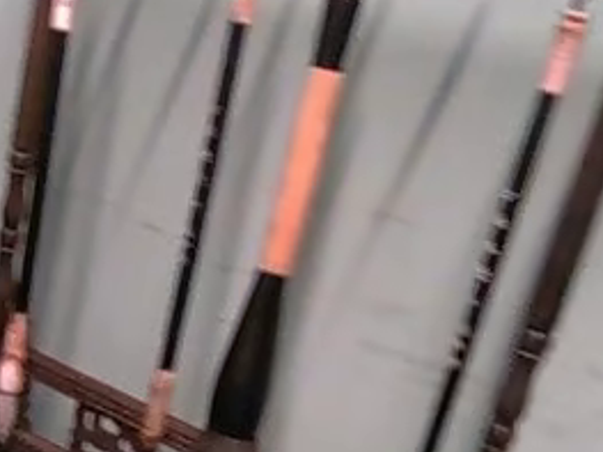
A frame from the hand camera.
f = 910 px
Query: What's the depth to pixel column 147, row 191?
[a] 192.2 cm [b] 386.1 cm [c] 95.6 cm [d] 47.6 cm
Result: d
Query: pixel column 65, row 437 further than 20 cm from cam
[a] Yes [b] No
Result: a
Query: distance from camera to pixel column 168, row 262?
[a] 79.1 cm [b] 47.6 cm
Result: b
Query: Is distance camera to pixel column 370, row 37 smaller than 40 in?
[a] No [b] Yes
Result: b
